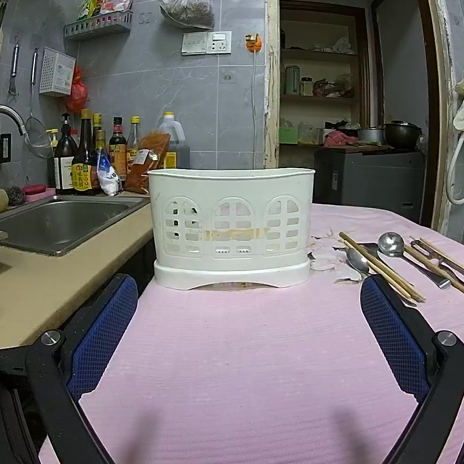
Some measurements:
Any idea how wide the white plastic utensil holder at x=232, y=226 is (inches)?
Roughly 4.7 inches
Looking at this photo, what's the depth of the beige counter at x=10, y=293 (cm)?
Roughly 22.7 centimeters
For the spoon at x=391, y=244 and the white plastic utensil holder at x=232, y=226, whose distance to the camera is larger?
The spoon
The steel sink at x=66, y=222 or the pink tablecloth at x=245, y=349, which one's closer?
The pink tablecloth
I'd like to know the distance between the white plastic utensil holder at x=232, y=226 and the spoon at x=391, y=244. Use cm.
Roughly 26.0 centimeters
